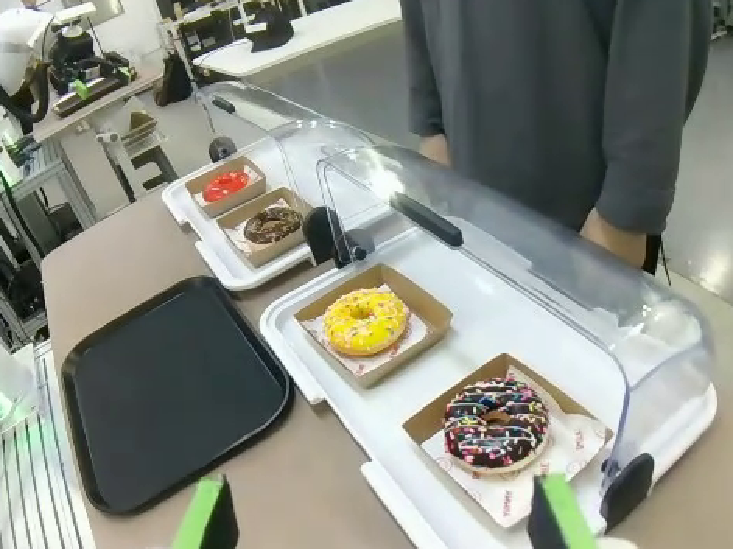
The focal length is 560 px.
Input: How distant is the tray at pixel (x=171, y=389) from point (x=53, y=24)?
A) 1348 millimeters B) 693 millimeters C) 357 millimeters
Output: B)
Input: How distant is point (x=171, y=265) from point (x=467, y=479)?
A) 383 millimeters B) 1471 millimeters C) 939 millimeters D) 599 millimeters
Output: D)
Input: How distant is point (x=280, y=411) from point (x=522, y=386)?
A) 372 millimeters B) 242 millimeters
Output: B)
